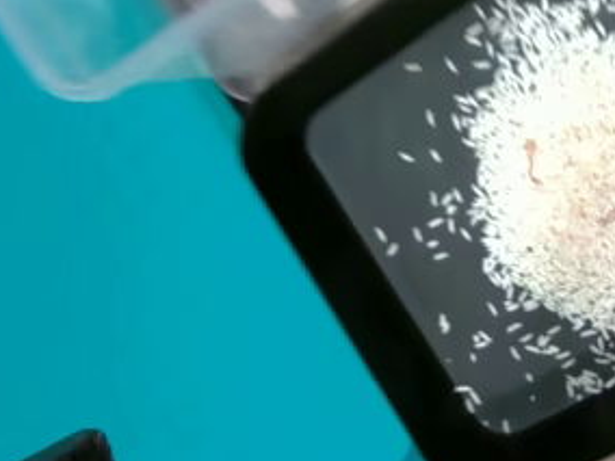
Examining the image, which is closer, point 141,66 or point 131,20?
point 141,66

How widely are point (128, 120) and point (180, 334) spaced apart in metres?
0.106

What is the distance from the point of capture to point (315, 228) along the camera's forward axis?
0.300 m

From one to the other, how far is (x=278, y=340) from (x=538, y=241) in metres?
0.131

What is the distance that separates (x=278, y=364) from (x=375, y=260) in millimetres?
71

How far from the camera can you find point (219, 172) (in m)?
0.337

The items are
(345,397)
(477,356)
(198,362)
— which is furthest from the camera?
(198,362)

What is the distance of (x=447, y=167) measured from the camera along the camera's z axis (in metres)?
0.290

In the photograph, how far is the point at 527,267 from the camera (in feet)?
0.925

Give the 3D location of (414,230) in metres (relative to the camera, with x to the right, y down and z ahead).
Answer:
(0.047, 0.000, 0.302)

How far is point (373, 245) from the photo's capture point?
1.023 ft

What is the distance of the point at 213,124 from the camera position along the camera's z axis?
0.335m

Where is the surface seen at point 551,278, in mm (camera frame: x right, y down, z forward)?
(100, 20, 278)

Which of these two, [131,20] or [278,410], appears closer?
[131,20]

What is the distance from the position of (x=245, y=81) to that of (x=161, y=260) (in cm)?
10.1

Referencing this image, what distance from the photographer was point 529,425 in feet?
0.965

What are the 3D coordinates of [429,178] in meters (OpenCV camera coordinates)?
(0.052, -0.022, 0.295)

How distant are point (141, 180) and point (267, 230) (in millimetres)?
69

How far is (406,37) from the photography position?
0.285m

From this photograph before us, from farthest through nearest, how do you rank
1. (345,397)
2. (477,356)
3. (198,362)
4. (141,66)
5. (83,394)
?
(83,394), (198,362), (345,397), (477,356), (141,66)

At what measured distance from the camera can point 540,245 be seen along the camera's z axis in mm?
277

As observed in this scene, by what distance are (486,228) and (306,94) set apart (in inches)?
3.64

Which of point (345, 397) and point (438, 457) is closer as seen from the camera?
point (438, 457)
